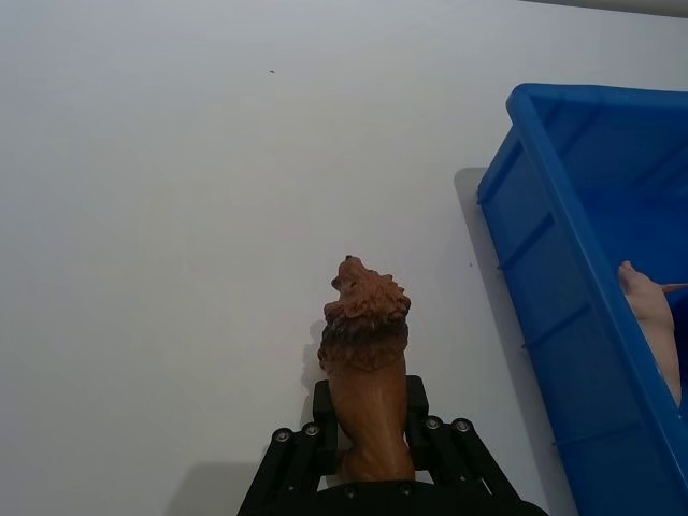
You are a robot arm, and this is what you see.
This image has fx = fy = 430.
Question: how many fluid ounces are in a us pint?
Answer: there are 16 fluid ounces in a us pint.

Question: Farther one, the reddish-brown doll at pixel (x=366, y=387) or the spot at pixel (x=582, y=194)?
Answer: spot at pixel (x=582, y=194)

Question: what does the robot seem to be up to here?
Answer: it looks like it's picking up toy animals to put them in a blue bin.

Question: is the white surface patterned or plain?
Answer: plain, with a couple tiny dark specks

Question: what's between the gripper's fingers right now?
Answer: it's got a brown toy animal with a shaggy mane, which looks like a lion.

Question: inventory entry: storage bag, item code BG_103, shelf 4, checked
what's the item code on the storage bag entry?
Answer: the item code is BG_103.

